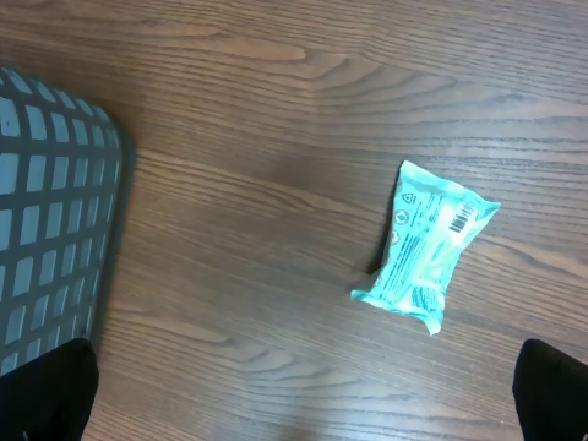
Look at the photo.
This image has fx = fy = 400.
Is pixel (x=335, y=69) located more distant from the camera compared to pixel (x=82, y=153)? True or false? true
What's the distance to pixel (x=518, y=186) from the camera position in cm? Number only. 33.2
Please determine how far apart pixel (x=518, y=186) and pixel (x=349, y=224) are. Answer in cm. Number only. 14.6
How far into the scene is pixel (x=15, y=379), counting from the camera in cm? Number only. 7.4
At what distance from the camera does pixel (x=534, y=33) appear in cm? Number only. 31.7
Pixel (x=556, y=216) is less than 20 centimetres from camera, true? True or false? false
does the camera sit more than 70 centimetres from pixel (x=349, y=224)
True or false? false
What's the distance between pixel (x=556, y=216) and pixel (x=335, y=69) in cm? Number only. 22.7
